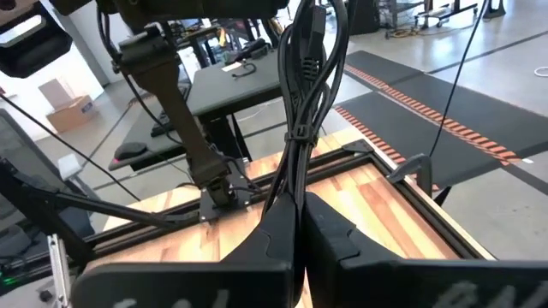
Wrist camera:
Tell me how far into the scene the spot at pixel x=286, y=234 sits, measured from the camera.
About 7.0 centimetres.
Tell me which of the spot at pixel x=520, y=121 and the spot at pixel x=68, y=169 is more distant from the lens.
The spot at pixel x=520, y=121.
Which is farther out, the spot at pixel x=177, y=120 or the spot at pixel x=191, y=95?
The spot at pixel x=191, y=95.
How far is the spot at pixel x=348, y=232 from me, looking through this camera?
About 7.2 centimetres.
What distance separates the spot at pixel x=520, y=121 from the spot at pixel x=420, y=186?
About 198.4 centimetres.
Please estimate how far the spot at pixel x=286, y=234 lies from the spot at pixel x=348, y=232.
About 1.6 centimetres.
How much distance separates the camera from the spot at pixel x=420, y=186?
About 58.6 centimetres.
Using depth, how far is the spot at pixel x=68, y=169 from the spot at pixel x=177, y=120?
About 124.5 centimetres.
